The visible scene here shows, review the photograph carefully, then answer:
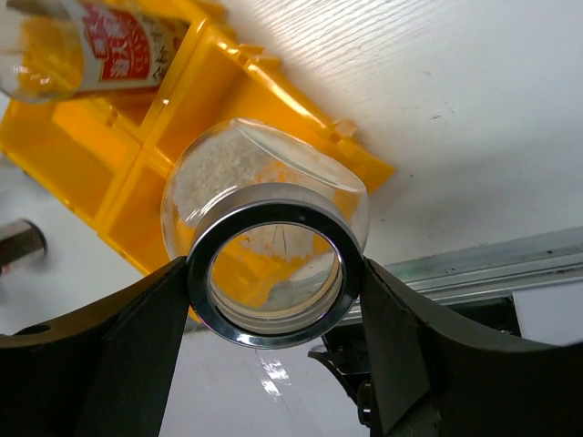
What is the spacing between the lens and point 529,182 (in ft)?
1.00

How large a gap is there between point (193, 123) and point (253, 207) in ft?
0.81

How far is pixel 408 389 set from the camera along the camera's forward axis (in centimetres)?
8.0

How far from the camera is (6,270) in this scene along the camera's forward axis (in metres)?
0.46

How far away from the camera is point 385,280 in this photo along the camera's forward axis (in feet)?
0.36

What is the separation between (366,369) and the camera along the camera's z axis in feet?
1.39

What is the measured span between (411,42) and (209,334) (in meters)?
0.41

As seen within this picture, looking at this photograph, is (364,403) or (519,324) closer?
(364,403)

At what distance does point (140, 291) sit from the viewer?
99mm

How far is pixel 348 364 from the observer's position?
1.405 ft

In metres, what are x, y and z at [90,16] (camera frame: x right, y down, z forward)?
(-0.122, -0.126, 0.214)

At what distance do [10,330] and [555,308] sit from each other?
80.9cm

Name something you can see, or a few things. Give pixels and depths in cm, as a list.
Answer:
- yellow tray (227, 90): 34.0 cm

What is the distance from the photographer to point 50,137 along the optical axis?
40.2 cm

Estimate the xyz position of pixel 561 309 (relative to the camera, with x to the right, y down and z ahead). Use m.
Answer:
(0.256, 0.081, 0.334)

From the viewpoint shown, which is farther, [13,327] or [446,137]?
[13,327]

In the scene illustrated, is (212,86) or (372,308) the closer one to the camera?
(372,308)

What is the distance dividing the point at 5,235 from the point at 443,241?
1.773 feet
